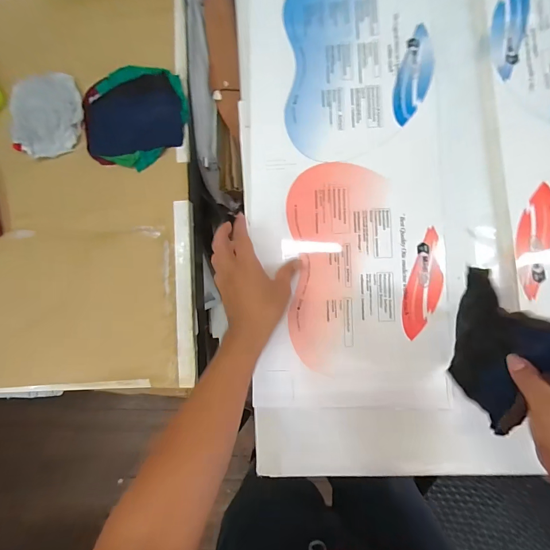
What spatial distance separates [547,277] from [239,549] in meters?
0.602

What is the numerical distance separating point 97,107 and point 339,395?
63.2 cm

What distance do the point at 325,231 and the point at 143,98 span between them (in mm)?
410

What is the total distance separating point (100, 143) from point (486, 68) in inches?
24.55

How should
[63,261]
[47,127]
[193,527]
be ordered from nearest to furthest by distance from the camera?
[193,527] < [47,127] < [63,261]

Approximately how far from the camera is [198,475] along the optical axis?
0.295 m

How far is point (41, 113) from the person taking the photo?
579 millimetres

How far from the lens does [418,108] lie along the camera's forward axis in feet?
1.570

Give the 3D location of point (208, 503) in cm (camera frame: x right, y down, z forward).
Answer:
(-6.0, 20.5, 29.1)

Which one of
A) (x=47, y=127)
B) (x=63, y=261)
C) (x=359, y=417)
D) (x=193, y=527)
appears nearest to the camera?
(x=193, y=527)

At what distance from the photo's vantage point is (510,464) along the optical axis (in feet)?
1.291

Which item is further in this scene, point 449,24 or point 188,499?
point 449,24

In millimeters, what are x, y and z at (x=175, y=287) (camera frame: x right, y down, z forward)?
(-166, 22, 540)

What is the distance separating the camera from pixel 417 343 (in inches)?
17.74

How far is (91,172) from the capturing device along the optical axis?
0.625 m

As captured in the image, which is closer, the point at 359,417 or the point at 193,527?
the point at 193,527

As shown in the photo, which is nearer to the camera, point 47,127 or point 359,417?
point 359,417

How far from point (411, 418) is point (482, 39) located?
1.816 ft

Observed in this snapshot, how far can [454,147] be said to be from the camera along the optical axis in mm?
472

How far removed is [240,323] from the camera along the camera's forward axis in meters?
0.370

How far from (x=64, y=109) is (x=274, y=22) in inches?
15.53

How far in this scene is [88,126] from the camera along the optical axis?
1.879 feet

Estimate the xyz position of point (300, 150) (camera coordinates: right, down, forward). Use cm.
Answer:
(3.8, -18.7, 48.7)
